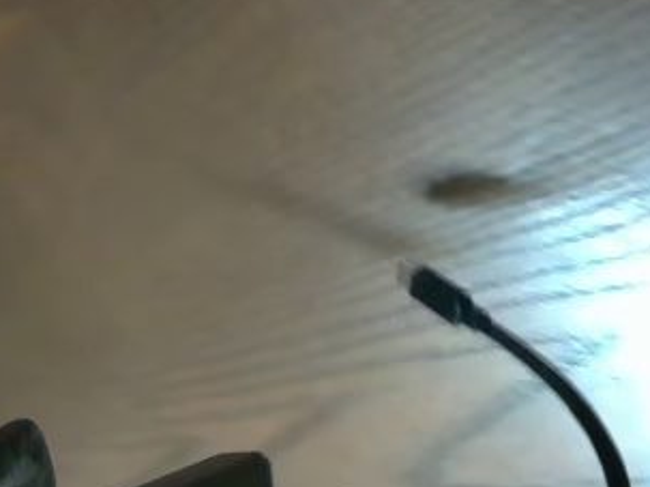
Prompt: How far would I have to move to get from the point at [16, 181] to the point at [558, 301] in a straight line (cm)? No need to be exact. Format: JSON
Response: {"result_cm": 22}

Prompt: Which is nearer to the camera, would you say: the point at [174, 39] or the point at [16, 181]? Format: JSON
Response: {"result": "point at [174, 39]"}

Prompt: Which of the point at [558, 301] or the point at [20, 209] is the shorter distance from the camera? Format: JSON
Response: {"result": "point at [558, 301]"}

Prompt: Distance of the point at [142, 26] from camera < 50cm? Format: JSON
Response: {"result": true}

